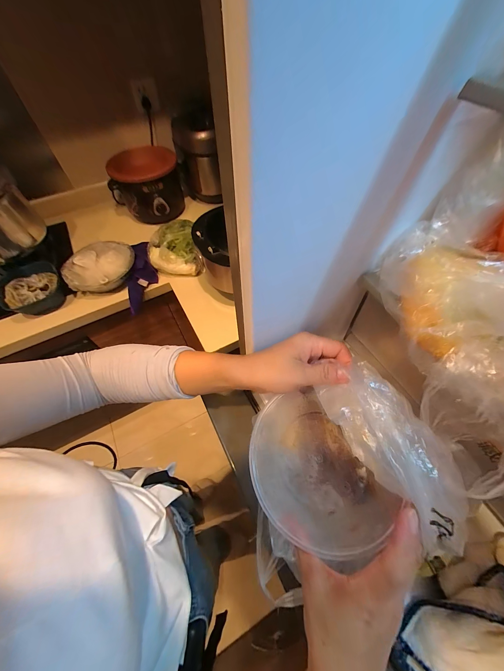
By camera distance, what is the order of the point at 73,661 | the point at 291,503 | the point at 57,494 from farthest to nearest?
1. the point at 291,503
2. the point at 57,494
3. the point at 73,661

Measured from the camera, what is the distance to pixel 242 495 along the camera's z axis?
120.3 cm

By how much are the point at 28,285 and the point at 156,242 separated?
386 mm

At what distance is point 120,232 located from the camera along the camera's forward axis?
3.354ft

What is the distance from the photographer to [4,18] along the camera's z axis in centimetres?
56.4

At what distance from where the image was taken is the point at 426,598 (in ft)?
0.731

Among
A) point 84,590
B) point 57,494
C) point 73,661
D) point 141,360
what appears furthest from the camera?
point 141,360

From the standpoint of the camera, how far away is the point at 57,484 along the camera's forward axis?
7.96 inches

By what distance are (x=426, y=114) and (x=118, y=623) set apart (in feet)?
1.255

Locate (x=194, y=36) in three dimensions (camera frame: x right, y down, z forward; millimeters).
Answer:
(-118, -616, 512)

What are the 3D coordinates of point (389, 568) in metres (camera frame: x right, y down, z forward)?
(0.089, 0.151, 0.161)

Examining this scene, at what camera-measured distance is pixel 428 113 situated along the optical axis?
0.137 metres

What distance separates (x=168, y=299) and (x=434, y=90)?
86.3 centimetres

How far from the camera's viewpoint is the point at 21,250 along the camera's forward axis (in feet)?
2.492

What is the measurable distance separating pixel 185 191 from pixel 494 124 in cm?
121.7

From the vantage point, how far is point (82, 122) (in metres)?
0.900

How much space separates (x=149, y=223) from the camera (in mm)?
974

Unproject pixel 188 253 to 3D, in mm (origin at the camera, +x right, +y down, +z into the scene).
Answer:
(-204, -265, 802)

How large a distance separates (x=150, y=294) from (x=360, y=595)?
0.803 meters

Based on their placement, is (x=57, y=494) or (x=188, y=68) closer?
(x=57, y=494)

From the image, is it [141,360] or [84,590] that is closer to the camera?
[84,590]

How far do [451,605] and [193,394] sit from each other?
0.968ft

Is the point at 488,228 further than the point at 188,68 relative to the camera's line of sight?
No
